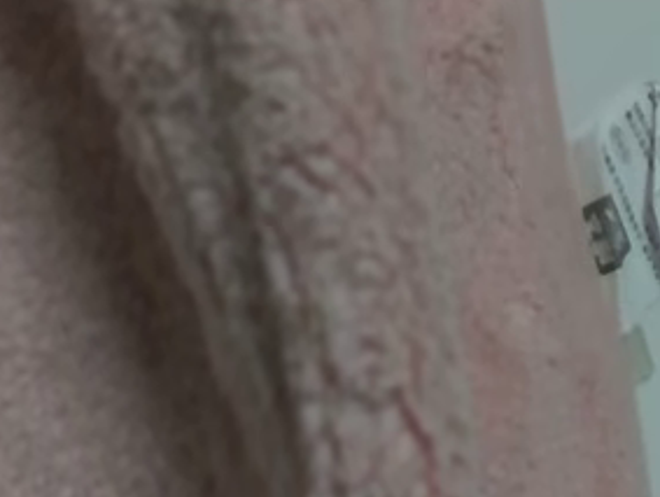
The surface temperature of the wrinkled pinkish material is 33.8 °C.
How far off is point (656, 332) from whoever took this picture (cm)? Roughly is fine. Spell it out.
twenty-two centimetres
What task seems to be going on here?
Unclear; the view is too close and blurry
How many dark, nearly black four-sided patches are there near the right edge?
One
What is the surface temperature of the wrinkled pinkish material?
33.8 °C
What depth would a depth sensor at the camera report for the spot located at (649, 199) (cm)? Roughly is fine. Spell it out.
twenty-two centimetres
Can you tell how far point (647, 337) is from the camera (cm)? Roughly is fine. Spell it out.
twenty-two centimetres
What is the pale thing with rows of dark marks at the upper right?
Looks like a printed label or paper
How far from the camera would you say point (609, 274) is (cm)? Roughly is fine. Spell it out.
twenty-one centimetres
